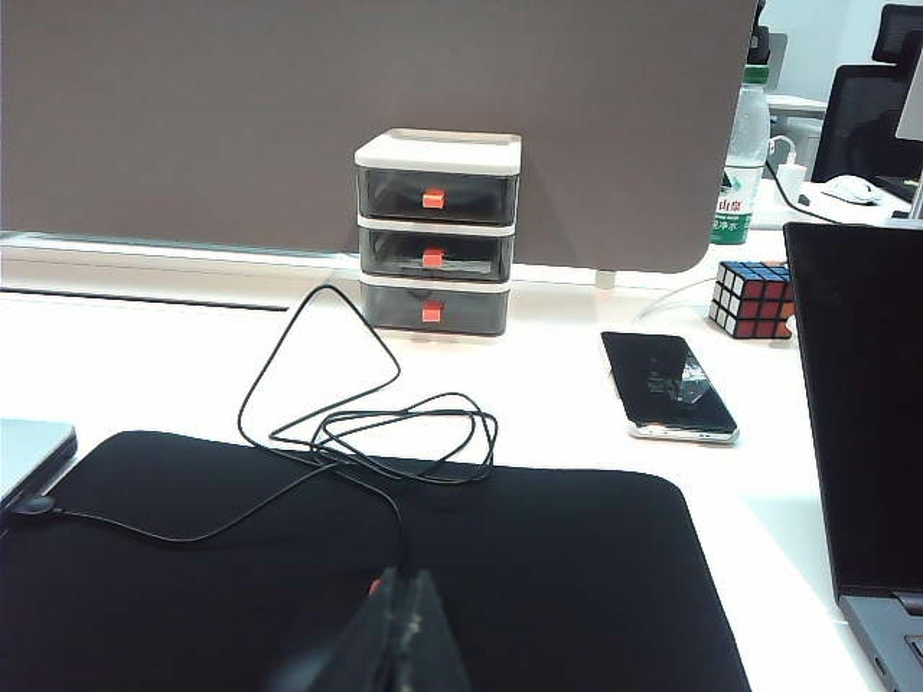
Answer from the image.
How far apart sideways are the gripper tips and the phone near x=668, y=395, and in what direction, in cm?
14.8 cm to the right
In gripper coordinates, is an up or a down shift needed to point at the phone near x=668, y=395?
down
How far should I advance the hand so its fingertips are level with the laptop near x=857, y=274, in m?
approximately 0.244 m
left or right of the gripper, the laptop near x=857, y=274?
right
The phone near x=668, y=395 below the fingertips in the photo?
no
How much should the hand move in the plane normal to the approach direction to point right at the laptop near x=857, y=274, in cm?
19.9 cm to the right, then 6.2 cm down
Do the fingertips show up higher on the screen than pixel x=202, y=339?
no
